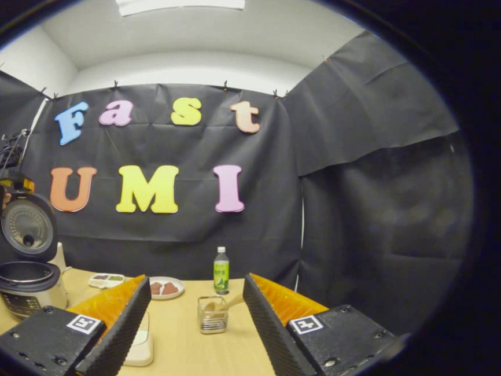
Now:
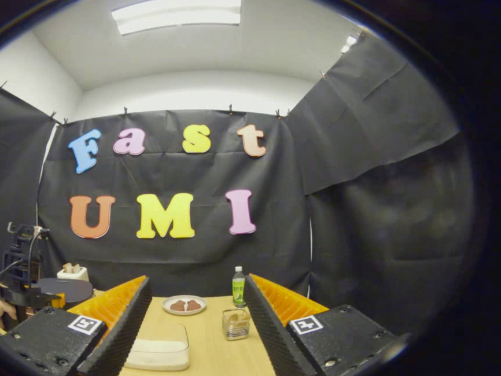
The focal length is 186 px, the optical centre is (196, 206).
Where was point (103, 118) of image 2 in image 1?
[93, 92]
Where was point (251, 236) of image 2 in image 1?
[239, 216]
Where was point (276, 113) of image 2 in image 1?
[274, 93]
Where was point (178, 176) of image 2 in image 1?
[164, 148]
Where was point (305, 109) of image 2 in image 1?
[304, 90]
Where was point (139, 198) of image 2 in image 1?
[121, 170]
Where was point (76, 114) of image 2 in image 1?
[67, 90]
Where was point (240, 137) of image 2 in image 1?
[234, 112]
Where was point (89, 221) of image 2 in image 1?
[69, 193]
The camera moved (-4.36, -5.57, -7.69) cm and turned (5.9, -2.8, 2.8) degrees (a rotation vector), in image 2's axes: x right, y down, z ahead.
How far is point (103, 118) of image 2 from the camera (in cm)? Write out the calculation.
In image 1: (93, 92)
Lens distortion: too large to triangulate
Depth ~ 117.1 cm
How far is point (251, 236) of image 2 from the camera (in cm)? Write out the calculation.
In image 1: (239, 216)
Lens distortion: too large to triangulate
Depth ~ 109.7 cm
